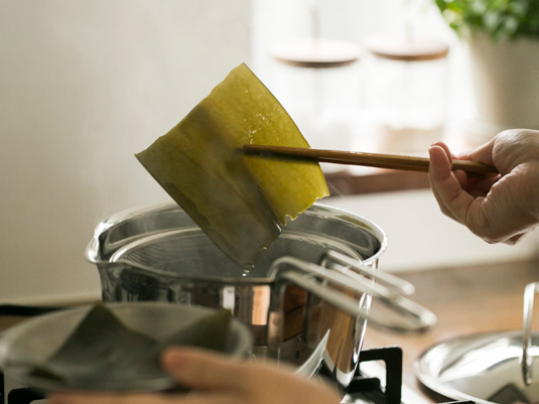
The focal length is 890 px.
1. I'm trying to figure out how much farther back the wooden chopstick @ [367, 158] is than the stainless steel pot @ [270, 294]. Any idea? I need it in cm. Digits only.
10.6
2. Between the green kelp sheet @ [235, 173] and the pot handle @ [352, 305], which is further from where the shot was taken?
green kelp sheet
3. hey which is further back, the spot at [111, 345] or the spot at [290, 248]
spot at [290, 248]
